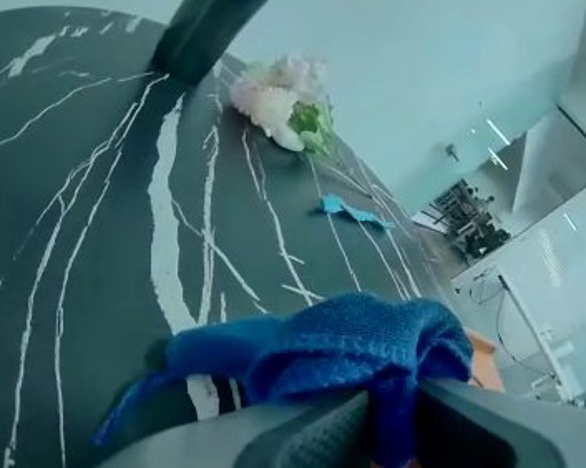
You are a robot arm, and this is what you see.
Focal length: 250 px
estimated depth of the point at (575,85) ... 1.28 m
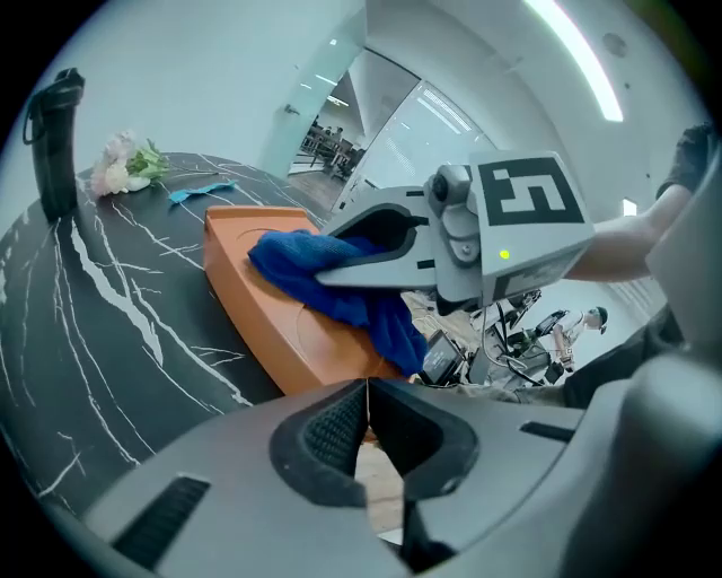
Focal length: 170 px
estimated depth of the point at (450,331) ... 2.26 m
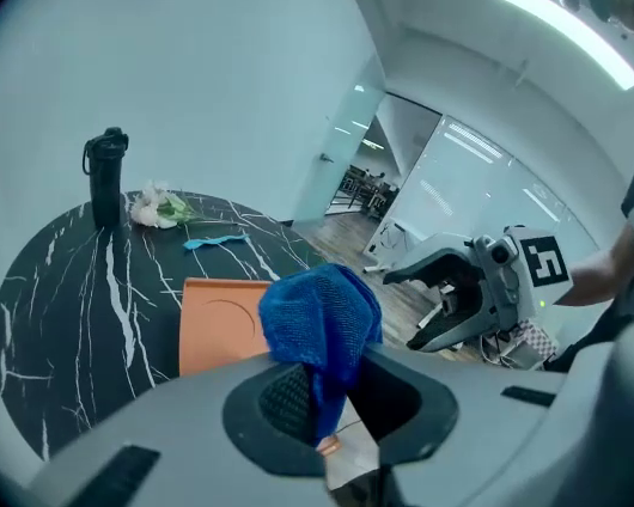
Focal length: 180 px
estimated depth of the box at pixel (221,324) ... 0.21 m
